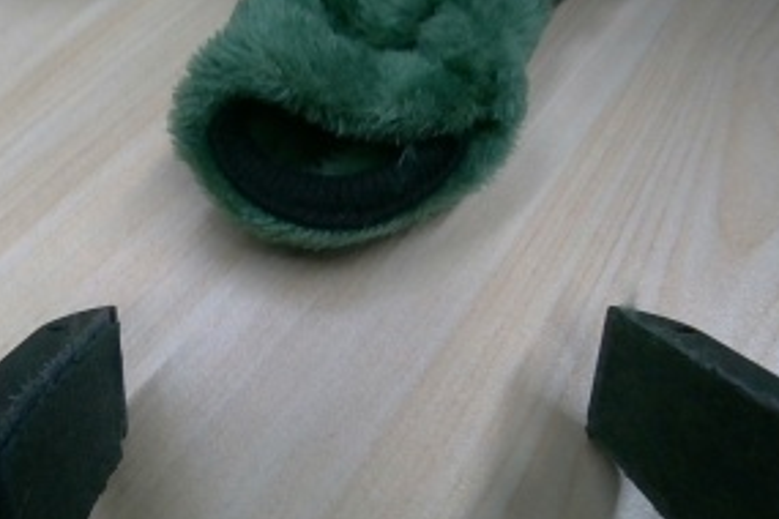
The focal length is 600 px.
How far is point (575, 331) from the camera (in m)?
0.112
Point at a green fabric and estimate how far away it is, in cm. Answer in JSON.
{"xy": [389, 55], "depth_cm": 10.8}
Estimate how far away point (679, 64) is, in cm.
14.5
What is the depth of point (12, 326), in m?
0.112
